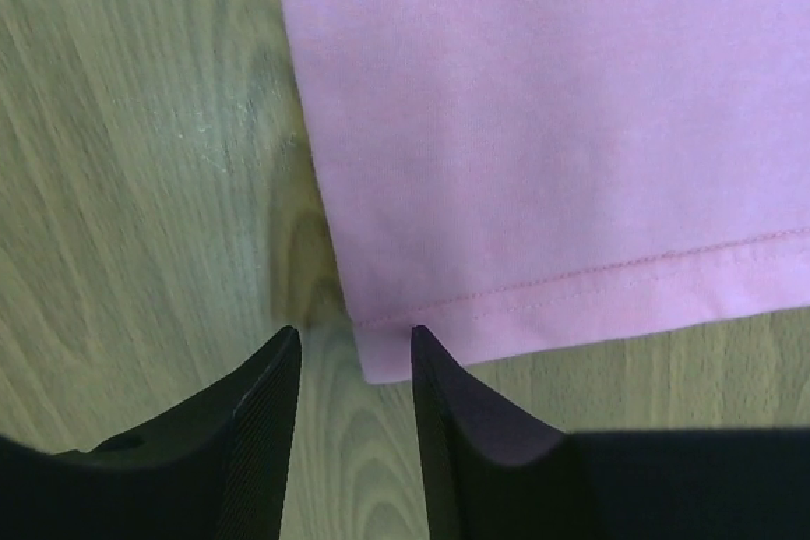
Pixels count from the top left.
### Which way is the cloth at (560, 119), left or right of the gripper jaws?
right

### Forward distance along the tool axis, fingertips to the cloth?
32 mm

